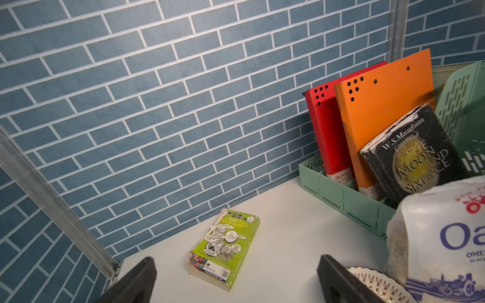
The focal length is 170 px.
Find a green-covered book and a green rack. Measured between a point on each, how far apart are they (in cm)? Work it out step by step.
Green-covered book: at (216, 257), depth: about 40.6 cm
Green rack: at (361, 208), depth: about 38.8 cm
Offset across the image: about 35.2 cm
Depth offset = 40.6 - 38.8 = 1.8 cm
Straight-line distance = sqrt(offset across the image^2 + depth offset^2) = sqrt(35.2^2 + 1.8^2) = 35.2 cm
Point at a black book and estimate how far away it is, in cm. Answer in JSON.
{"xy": [413, 160], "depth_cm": 32.6}
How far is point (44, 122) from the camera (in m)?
0.401
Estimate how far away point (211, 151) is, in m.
0.544
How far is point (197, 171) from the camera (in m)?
0.553
